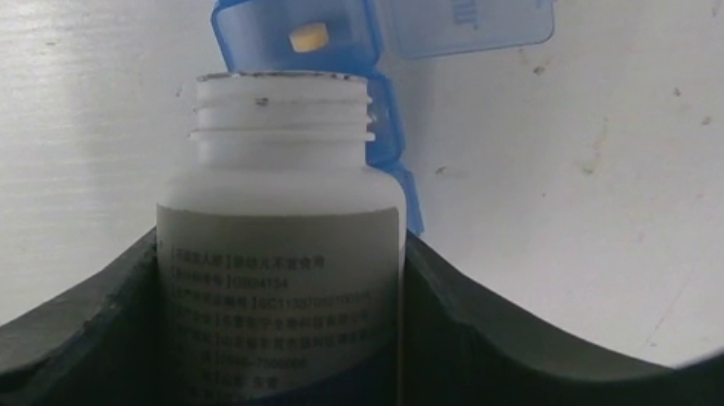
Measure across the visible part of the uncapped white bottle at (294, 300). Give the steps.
Physical span ≈ 4.5 cm
Opposite edges: (161, 300), (401, 300)
Span in pixels = 401 - 161 = 240 px
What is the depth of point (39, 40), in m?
0.165
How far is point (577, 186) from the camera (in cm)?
20.0
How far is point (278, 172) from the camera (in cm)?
10.5
